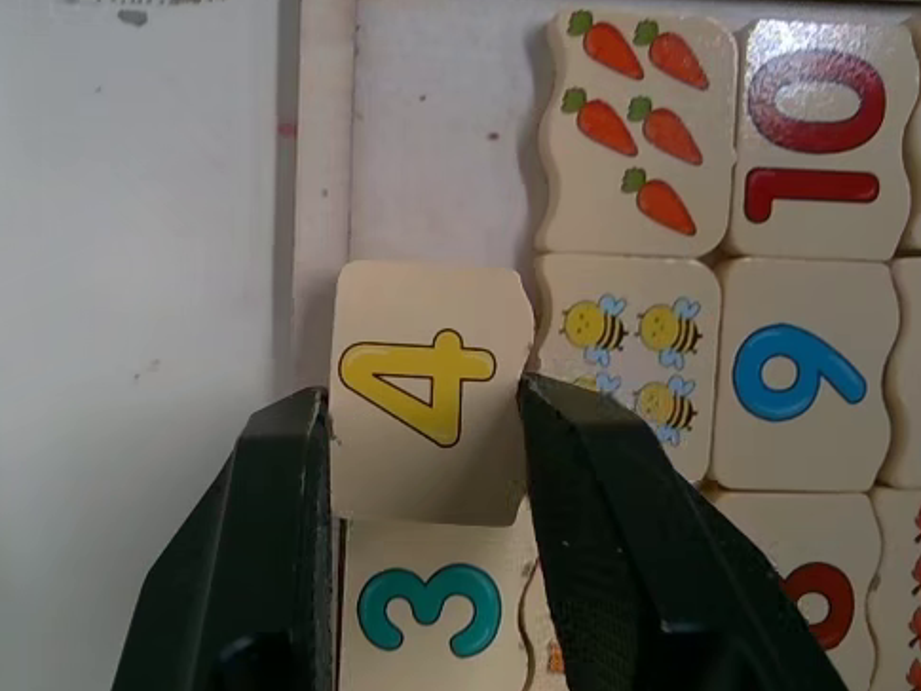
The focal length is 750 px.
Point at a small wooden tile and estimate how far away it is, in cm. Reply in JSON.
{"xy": [828, 90], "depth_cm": 11.0}
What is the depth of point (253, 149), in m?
0.111
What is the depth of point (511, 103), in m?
0.111
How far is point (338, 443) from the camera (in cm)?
9.7
